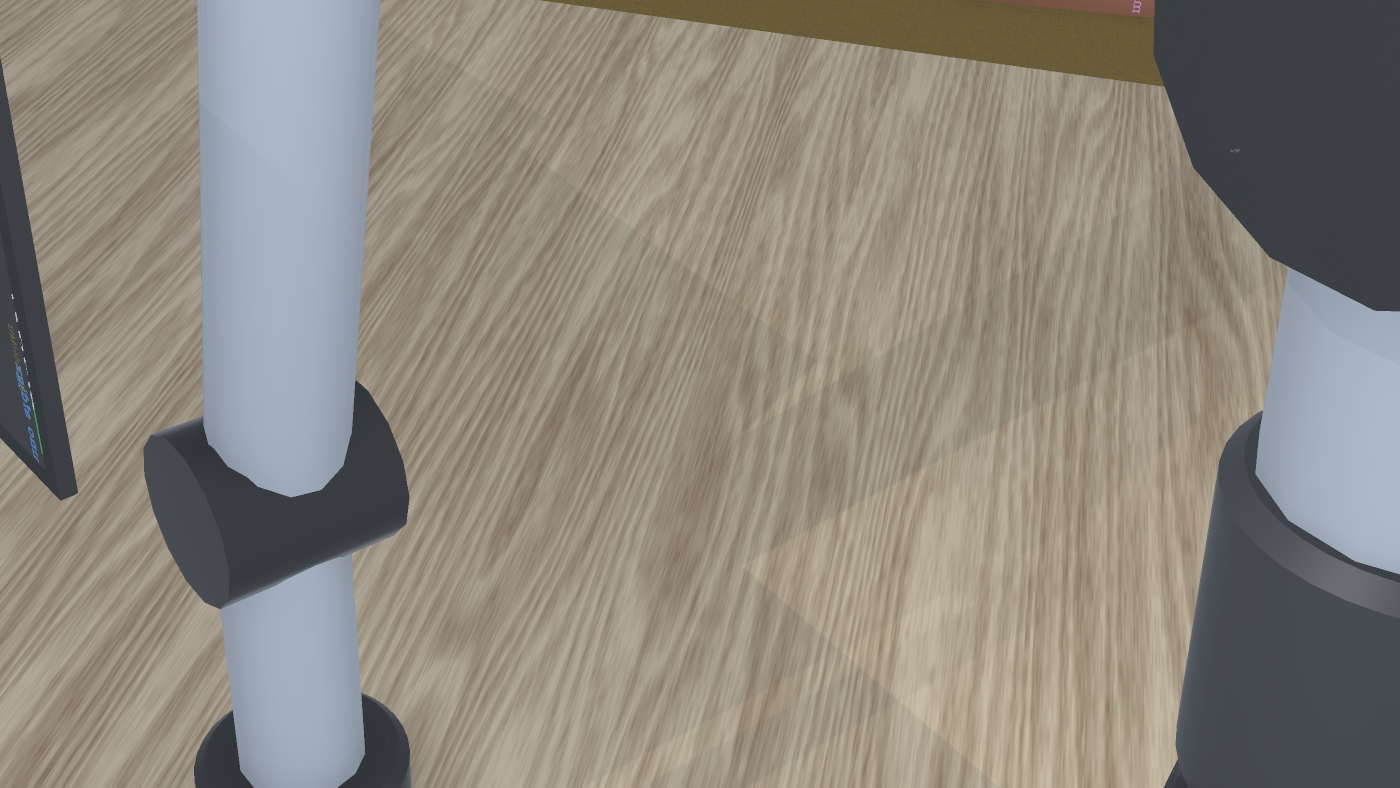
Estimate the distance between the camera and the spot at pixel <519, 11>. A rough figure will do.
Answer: The camera is 1342 mm from the spot at pixel <519, 11>.
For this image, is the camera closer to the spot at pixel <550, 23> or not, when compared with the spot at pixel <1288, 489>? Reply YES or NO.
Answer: NO
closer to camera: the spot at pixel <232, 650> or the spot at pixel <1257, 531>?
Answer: Closer: the spot at pixel <1257, 531>
